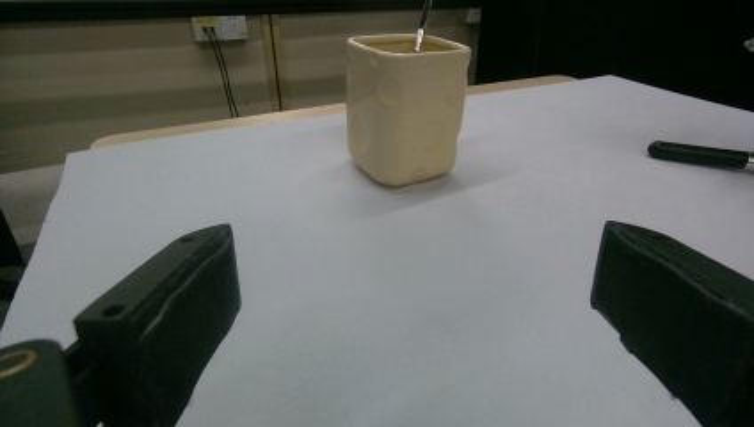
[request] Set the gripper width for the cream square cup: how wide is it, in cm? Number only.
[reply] 9.5
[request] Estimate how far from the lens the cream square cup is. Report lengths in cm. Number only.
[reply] 27.5
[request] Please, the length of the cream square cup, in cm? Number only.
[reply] 13.5
